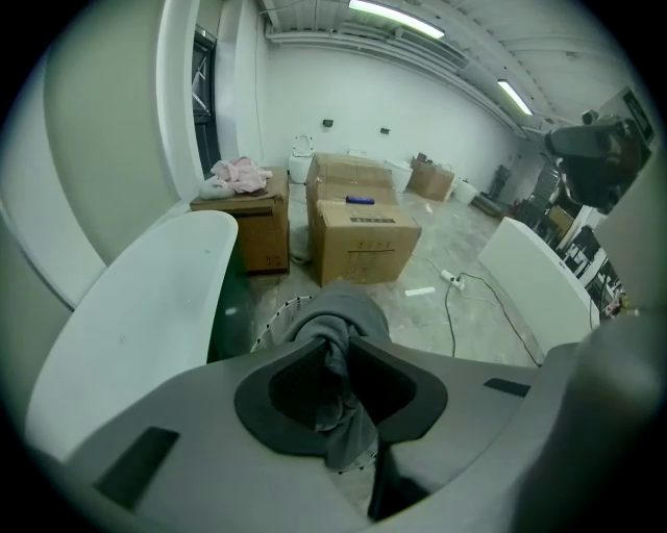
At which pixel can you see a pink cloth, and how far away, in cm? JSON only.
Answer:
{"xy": [239, 174], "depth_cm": 71.2}

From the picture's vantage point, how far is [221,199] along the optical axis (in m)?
0.666

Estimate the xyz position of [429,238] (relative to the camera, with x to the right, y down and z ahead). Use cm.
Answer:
(110.8, -28.0, 166.1)

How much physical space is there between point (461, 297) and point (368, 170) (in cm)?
123.0

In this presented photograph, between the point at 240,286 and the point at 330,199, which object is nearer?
the point at 240,286

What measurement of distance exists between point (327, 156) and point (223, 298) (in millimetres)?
1144

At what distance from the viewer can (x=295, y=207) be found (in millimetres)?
1903

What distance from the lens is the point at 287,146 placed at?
2.571 m

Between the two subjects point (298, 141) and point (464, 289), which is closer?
point (464, 289)

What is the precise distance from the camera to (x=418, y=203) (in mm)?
2528

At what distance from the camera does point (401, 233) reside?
81.5cm

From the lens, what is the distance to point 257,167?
89.4 cm

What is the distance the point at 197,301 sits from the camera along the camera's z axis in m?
0.689

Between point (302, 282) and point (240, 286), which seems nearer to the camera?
point (240, 286)

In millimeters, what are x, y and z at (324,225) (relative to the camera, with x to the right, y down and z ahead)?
(-46, -180, 738)

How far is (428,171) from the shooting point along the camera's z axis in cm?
265.7

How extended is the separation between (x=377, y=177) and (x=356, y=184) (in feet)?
0.597

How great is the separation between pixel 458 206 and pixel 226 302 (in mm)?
4256

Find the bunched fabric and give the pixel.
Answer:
[337,325]
